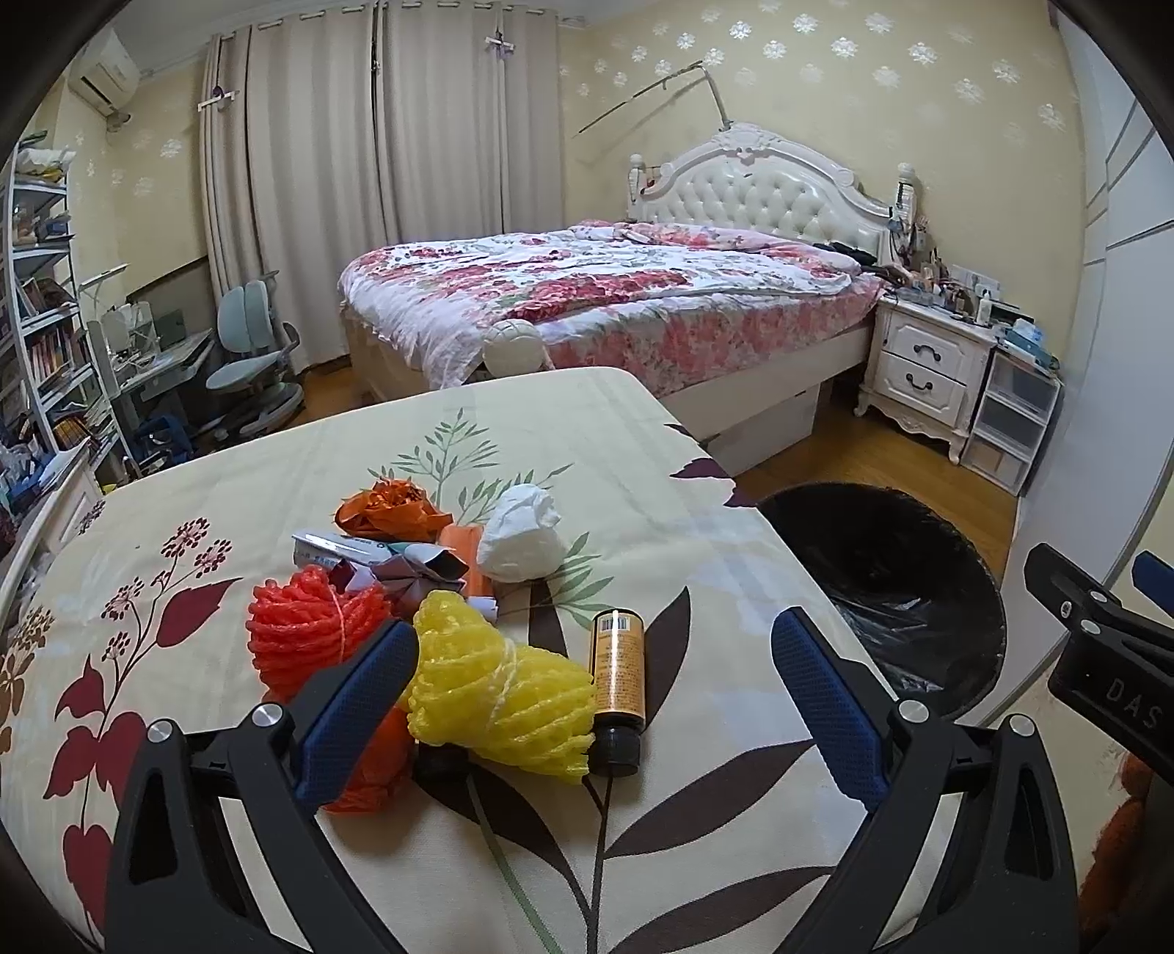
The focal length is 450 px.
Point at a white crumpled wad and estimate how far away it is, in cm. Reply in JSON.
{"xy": [523, 533], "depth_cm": 21.1}
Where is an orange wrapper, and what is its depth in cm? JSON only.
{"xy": [388, 507], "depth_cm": 23.7}
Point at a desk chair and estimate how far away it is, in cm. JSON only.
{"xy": [253, 352], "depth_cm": 186.5}
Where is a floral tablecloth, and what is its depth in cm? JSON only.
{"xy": [308, 470], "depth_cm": 34.1}
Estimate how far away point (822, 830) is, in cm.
12.2
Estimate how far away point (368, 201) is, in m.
2.088
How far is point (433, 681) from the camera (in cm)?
11.9
